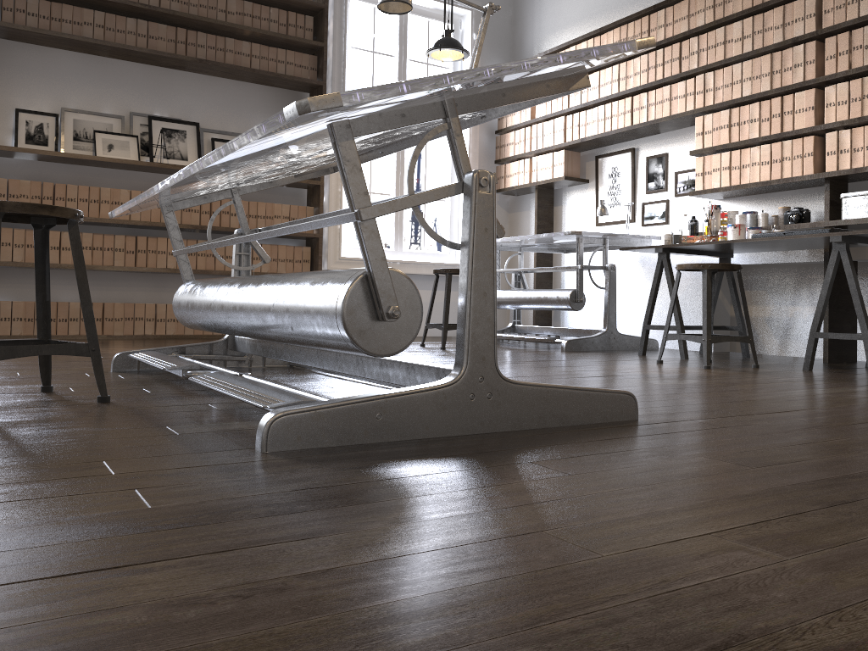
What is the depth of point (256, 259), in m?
5.845
